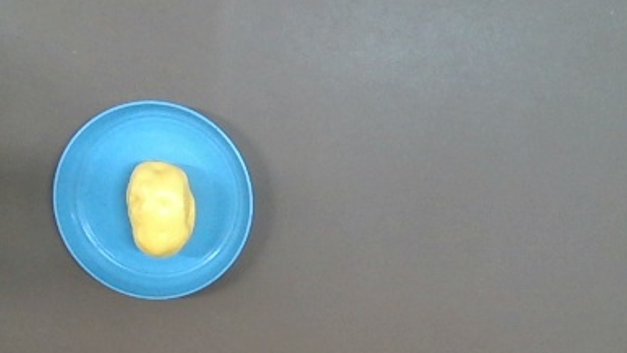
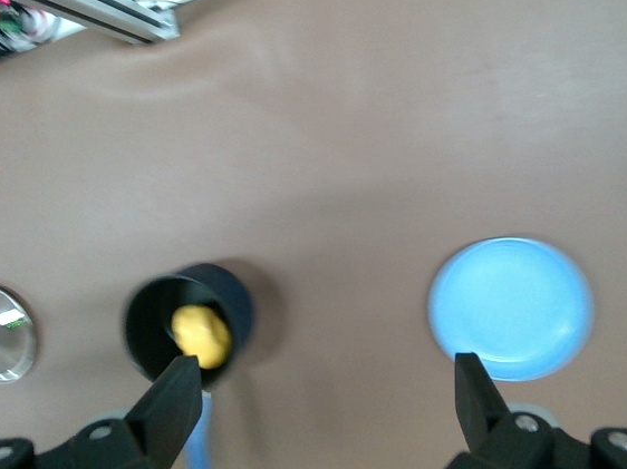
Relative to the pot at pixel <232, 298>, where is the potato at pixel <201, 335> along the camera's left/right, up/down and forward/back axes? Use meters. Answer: left by 0.048, down by 0.057 and forward by 0.010
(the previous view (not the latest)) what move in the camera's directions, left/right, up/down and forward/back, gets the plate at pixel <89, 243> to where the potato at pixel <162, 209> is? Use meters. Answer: right by 0.084, up by 0.032 and back by 0.058
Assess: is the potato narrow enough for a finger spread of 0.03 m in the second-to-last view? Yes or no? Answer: No.
